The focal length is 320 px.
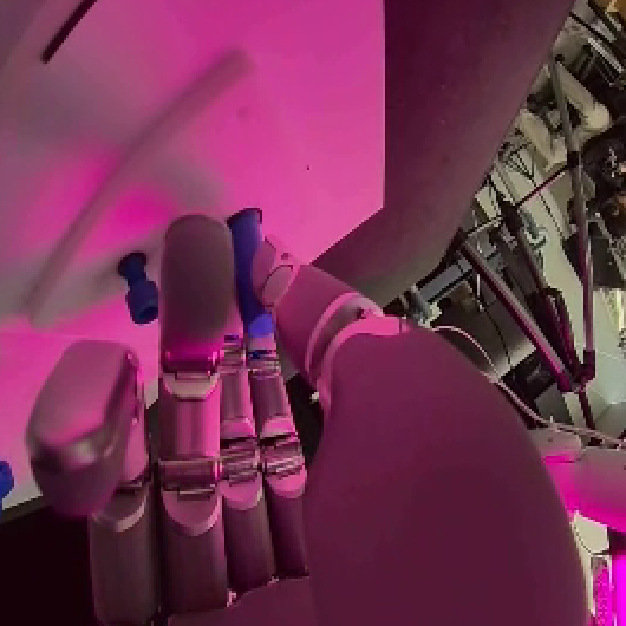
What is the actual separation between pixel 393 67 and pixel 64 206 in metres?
0.134

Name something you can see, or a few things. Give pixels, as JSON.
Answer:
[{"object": "small blue peg", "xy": [249, 263]}]

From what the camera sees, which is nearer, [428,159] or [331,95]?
[331,95]

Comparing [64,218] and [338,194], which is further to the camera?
[338,194]

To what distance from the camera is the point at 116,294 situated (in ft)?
0.410

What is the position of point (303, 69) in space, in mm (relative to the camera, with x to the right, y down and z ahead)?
(-4, -70, 104)

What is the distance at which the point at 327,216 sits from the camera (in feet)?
0.662

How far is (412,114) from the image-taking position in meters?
0.166

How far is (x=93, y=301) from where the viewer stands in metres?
0.118

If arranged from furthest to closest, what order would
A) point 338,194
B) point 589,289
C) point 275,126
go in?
point 589,289 > point 338,194 > point 275,126

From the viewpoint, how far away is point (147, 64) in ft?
0.231

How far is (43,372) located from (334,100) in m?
0.166

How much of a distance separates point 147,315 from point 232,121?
0.064 metres

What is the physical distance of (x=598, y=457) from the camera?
30.6 cm

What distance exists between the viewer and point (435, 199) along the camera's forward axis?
30.3cm

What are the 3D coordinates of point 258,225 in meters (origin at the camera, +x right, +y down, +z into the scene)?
(-0.024, -0.031, 0.138)

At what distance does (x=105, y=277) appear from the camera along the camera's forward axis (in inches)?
4.44

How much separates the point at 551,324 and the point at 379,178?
0.586m
